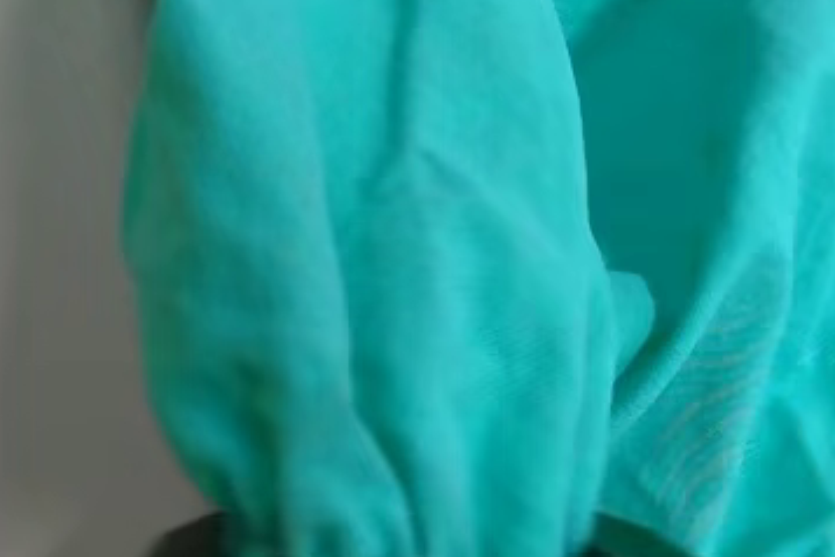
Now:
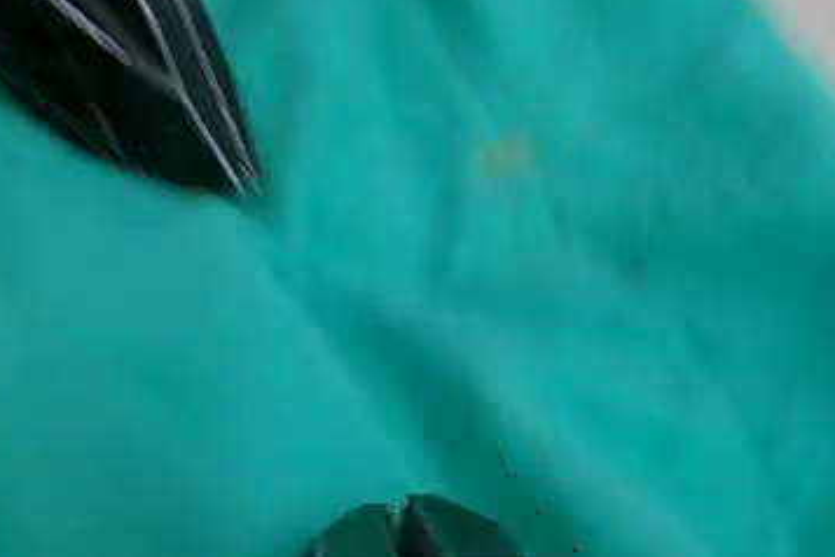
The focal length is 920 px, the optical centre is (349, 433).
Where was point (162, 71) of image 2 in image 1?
out of view
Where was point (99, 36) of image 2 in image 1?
out of view
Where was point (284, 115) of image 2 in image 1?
out of view
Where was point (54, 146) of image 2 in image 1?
out of view
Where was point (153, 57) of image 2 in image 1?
out of view
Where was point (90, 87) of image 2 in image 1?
out of view
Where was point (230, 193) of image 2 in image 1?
out of view
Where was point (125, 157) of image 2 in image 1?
out of view
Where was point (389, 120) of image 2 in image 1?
out of view
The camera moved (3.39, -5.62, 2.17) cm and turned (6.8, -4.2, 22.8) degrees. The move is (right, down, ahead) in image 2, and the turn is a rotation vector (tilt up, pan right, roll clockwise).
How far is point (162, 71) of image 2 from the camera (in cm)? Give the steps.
Match in image 1: out of view, so can't triangulate
Estimated depth ~ 12.0 cm
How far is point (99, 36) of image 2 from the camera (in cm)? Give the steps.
Match in image 1: out of view, so can't triangulate
Estimated depth ~ 11.8 cm
